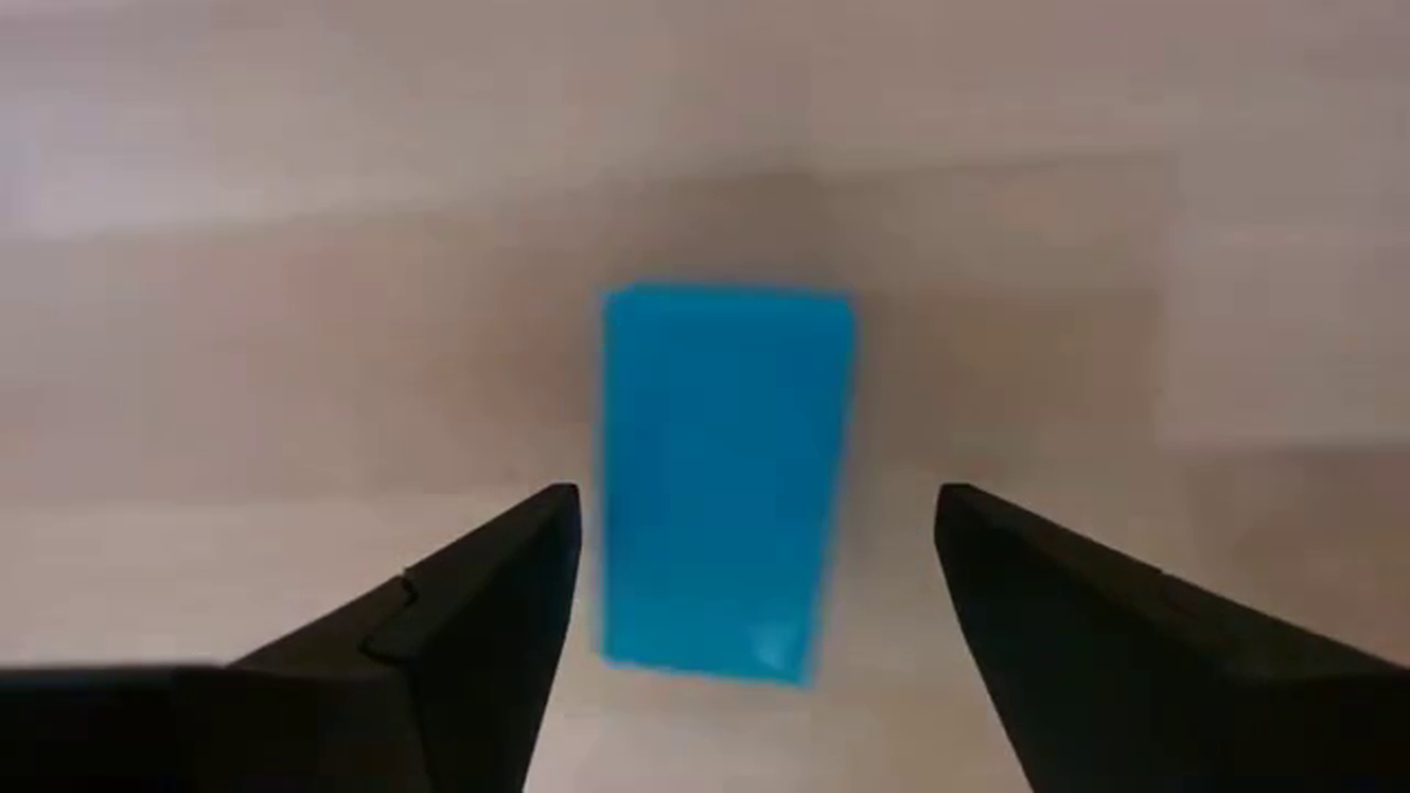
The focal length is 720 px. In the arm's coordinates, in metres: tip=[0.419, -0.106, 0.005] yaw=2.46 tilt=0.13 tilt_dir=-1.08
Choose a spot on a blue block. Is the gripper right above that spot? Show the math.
Blue block: at (728, 362)
Where the gripper would land: (771, 513)
Gap right in the picture ≈ -0.007 m
Gap up in the picture ≈ 0.023 m
Picture right, in the arm's axes = (cos(yaw), sin(yaw)) = (cos(2.46), sin(2.46)) = (-0.777, 0.630)
Picture up, in the arm's axes = (-sin(yaw), cos(yaw)) = (-0.630, -0.777)
Move = gap right × picture right + gap up × picture up = -0.007 × (-0.777, 0.630) + 0.023 × (-0.630, -0.777) = (-0.009, -0.022) m
Target = tip + move = (0.419, -0.106) + (-0.009, -0.022) = (0.410, -0.128) m
Distance to move = √((-0.009)² + (-0.022)²) = 0.024 m
Lined up (within 0.02 m)? 0.024 ≥ 0.02, so no
